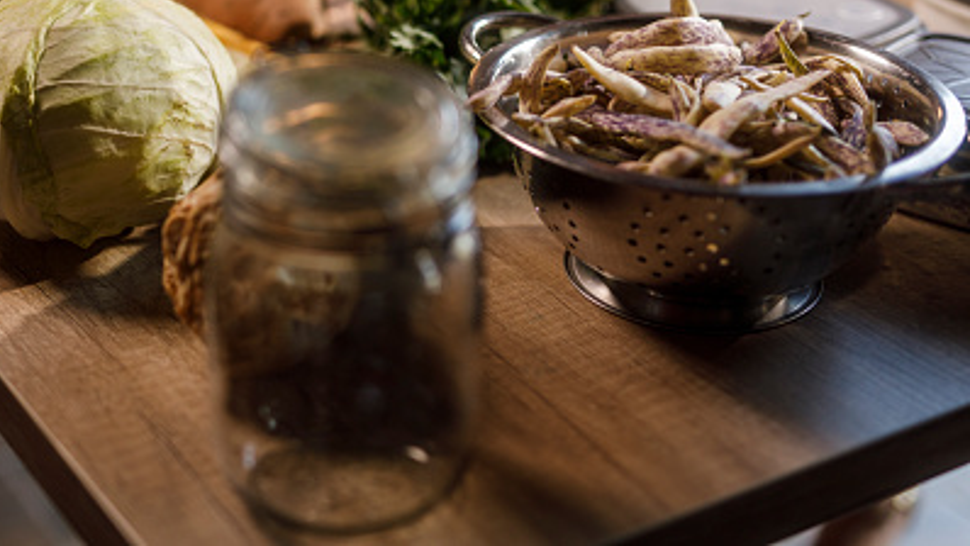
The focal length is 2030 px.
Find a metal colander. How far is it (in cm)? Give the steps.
Pixel: (700, 218)
Endpoints: (520, 174), (963, 193)
Apparent span = sqrt((963 - 520)^2 + (193 - 174)^2) = 443 px
Actual span: about 20.8 cm
Distance from the camera = focal length * actual span / apparent span = 2030 * 20.8 / 443 = 95.3 cm
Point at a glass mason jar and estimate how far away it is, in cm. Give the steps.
Pixel: (347, 291)
Endpoints: (342, 530), (347, 52)
Apparent span = sqrt((347 - 342)^2 + (530 - 52)^2) = 478 px
Actual span: about 20.3 cm
Distance from the camera = focal length * actual span / apparent span = 2030 * 20.3 / 478 = 86.2 cm
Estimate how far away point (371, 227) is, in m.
0.84
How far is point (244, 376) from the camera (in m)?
0.89
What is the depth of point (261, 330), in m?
0.88
